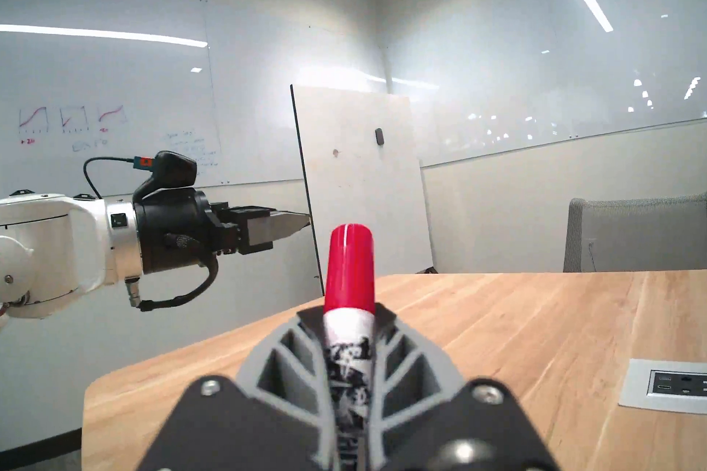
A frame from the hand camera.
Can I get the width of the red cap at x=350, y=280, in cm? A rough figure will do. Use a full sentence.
A grasp on the red cap at x=350, y=280 requires a jaw opening of about 2cm.
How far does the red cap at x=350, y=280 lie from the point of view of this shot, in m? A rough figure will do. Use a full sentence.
From the viewpoint of this photo, the red cap at x=350, y=280 is 0.13m away.
